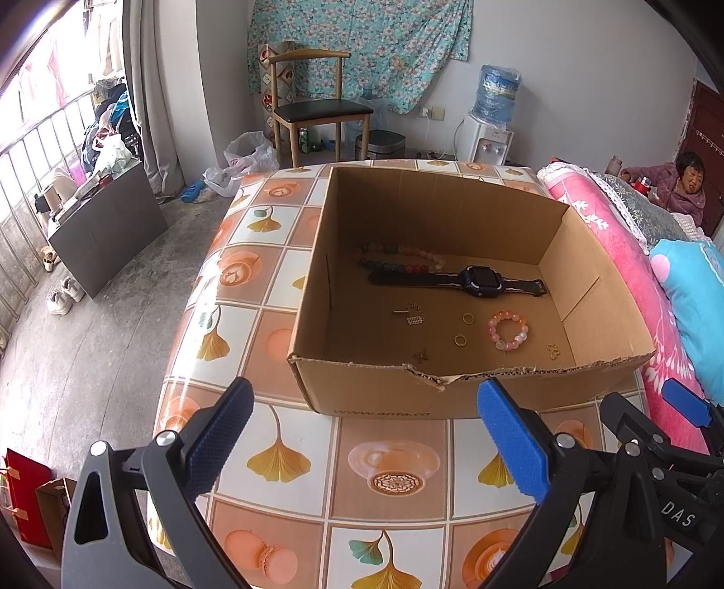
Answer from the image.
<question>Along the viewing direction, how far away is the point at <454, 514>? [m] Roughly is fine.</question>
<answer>0.17 metres</answer>
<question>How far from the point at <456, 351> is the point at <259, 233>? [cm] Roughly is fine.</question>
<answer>29 centimetres</answer>
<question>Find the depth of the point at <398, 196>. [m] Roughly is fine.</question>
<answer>0.28 metres</answer>
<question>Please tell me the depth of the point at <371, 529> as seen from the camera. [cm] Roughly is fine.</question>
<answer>16 centimetres</answer>
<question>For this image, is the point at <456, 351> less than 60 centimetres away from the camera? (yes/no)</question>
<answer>yes</answer>
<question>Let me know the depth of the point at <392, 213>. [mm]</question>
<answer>300 millimetres</answer>
